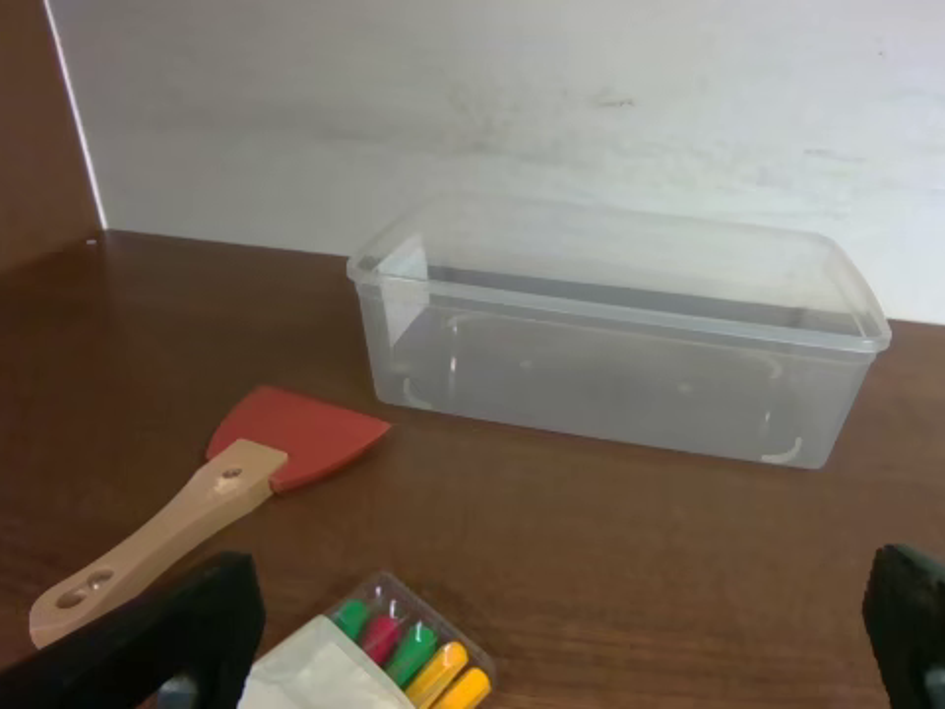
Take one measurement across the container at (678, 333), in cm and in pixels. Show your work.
True size: about 28.9 cm
Edge pixels: (359, 292), (872, 359)
Apparent size = sqrt((872 - 359)^2 + (359 - 292)^2) = 517 px
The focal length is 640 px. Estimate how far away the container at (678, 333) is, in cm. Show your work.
Depth = focal length * true size / apparent size = 640 * 28.9 / 517 = 35.8 cm
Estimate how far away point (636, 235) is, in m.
0.61
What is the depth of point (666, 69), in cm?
54.0
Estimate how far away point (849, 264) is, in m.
0.44
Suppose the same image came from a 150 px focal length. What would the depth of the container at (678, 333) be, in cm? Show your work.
Depth = focal length * true size / apparent size = 150 * 28.9 / 517 = 8.4 cm
